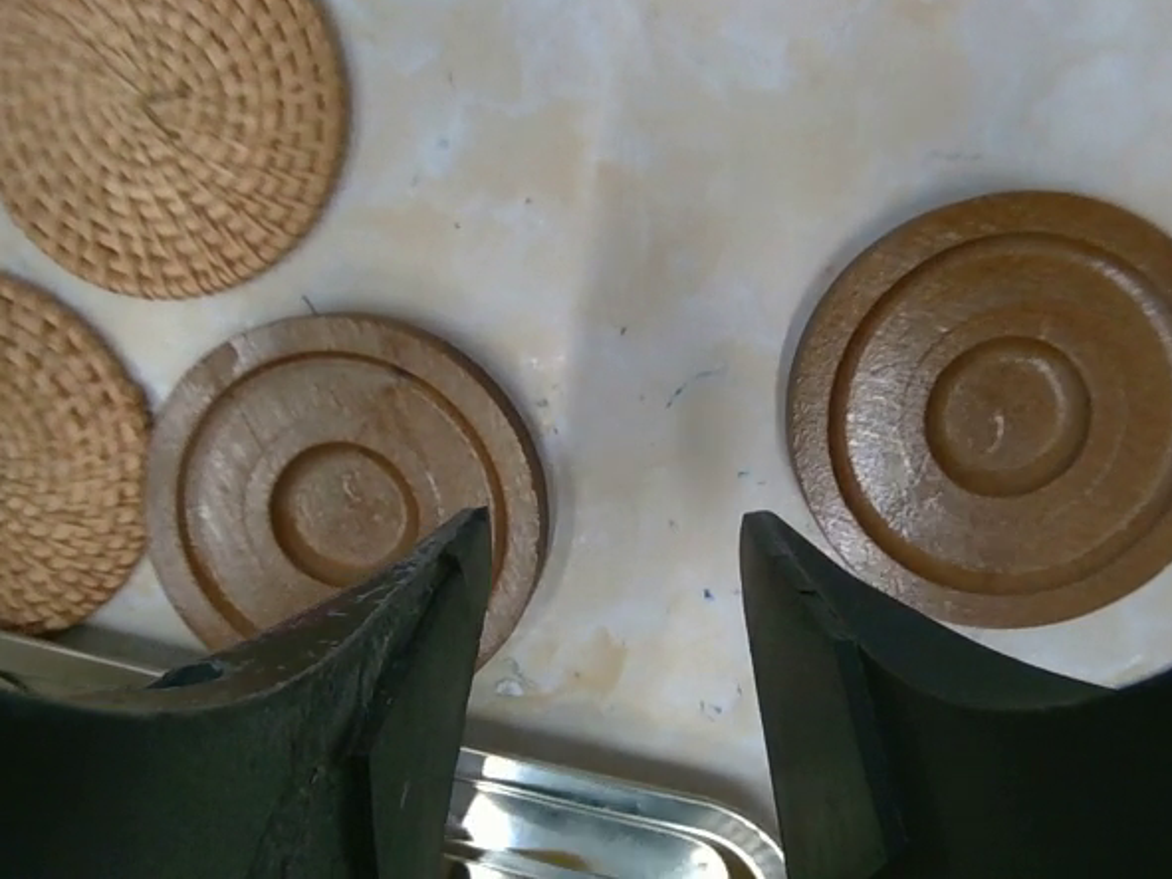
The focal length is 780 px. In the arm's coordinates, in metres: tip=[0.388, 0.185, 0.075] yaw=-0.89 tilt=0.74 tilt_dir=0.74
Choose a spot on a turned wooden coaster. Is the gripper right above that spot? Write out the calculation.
Turned wooden coaster: at (324, 441)
Where the gripper would land: (631, 453)
Offset right in the image ~ -0.083 m
Offset up in the image ~ 0.003 m
Image right, in the arm's axes = (cos(yaw), sin(yaw)) = (cos(-0.89), sin(-0.89)) = (0.629, -0.777)
Image up, in the arm's axes = (-sin(yaw), cos(yaw)) = (0.777, 0.629)
Move = offset right * image right + offset up * image up = -0.083 * (0.629, -0.777) + 0.003 * (0.777, 0.629) = (-0.050, 0.066) m
Goal = tip + move = (0.388, 0.185) + (-0.050, 0.066) = (0.338, 0.251) m
Distance to move = sqrt((-0.050)**2 + 0.066**2) = 0.083 m
Lined up (within 0.02 m)? 0.083 >= 0.02, so no
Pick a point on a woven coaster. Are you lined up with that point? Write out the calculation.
Woven coaster: at (72, 411)
Where the gripper would land: (631, 453)
Offset right in the image ~ -0.155 m
Offset up in the image ~ 0.010 m
Image right, in the arm's axes = (cos(yaw), sin(yaw)) = (cos(-0.89), sin(-0.89)) = (0.629, -0.777)
Image up, in the arm's axes = (-sin(yaw), cos(yaw)) = (0.777, 0.629)
Move = offset right * image right + offset up * image up = -0.155 * (0.629, -0.777) + 0.010 * (0.777, 0.629) = (-0.090, 0.127) m
Goal = tip + move = (0.388, 0.185) + (-0.090, 0.127) = (0.298, 0.312) m
Distance to move = sqrt((-0.090)**2 + 0.127**2) = 0.156 m
Lined up (within 0.02 m)? 0.156 >= 0.02, so no
